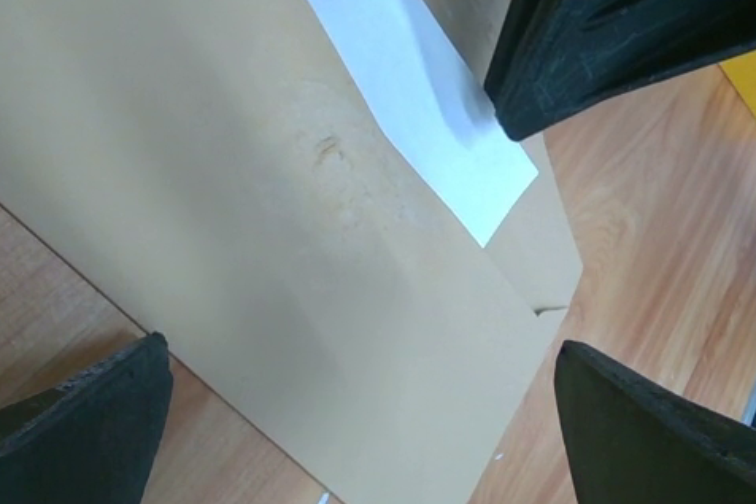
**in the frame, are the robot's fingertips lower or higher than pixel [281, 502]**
higher

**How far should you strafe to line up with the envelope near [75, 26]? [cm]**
5.8 cm left

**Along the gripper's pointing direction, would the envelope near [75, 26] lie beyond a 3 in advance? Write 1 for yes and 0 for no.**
0

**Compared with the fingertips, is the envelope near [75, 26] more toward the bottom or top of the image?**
top

